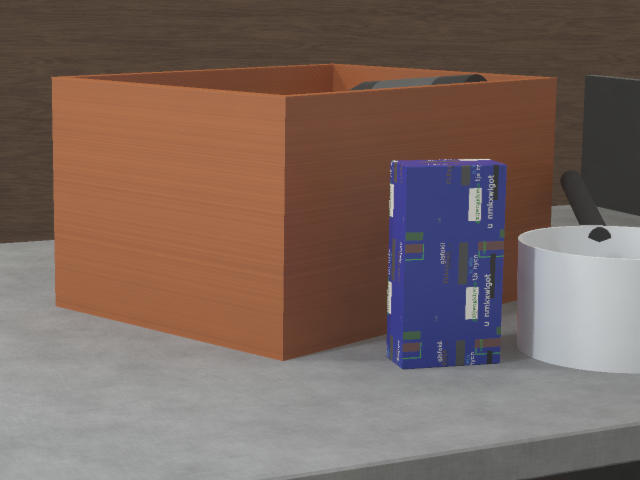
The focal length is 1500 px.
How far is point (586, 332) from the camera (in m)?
1.227
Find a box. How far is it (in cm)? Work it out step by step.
Position in the image: (445, 262)
Edge pixels: (444, 366), (448, 160)
Size in the image = sqrt((448 - 444)^2 + (366 - 160)^2) = 206 px
Real size: about 17.0 cm
Depth = focal length * real size / size in the image = 1500 * 17.0 / 206 = 123.8 cm
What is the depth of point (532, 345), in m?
1.269
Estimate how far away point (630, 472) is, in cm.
211.1
